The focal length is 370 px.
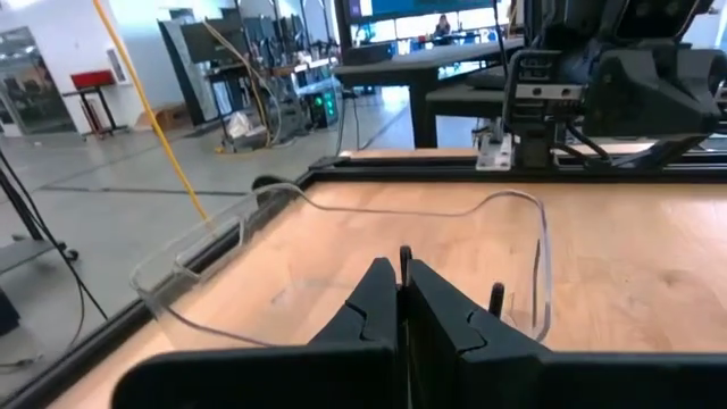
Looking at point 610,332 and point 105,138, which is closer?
point 610,332

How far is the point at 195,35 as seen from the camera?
3.984 meters

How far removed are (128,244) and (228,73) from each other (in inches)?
98.06

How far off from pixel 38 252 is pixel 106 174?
6.870 ft

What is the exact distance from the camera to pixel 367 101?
518.7 cm

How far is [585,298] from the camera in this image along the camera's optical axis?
313 mm

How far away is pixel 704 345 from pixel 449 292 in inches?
11.37

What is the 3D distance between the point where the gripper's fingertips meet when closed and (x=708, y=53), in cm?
26.8

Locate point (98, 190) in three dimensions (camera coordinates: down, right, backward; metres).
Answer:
(-0.185, -2.762, -3.754)

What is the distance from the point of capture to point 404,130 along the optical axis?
11.772ft

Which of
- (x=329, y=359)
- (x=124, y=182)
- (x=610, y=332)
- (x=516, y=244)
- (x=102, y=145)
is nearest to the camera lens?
(x=329, y=359)

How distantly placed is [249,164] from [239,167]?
121 mm

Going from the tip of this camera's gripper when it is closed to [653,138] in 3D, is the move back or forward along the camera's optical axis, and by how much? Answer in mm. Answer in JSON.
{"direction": "forward", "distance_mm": 118}

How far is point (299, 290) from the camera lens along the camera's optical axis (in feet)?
1.244

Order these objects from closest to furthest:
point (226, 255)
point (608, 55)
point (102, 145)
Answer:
point (608, 55)
point (226, 255)
point (102, 145)

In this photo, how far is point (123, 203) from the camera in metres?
3.288

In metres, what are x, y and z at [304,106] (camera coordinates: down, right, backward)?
(-1.322, -0.797, -4.769)

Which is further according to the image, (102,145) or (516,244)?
(102,145)

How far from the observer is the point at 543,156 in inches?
20.75

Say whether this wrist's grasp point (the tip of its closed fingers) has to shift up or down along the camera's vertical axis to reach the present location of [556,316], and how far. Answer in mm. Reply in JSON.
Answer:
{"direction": "down", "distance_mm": 69}

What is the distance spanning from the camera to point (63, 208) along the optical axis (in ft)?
11.078

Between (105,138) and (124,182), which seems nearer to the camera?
(124,182)

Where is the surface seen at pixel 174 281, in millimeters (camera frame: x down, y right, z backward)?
(80, -211, -403)

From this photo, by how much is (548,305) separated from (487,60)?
966mm

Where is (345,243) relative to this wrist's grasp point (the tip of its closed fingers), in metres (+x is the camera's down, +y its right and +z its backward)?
(0.025, -0.036, -0.346)

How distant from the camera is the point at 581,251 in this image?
14.70 inches

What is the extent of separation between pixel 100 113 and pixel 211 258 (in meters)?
6.468
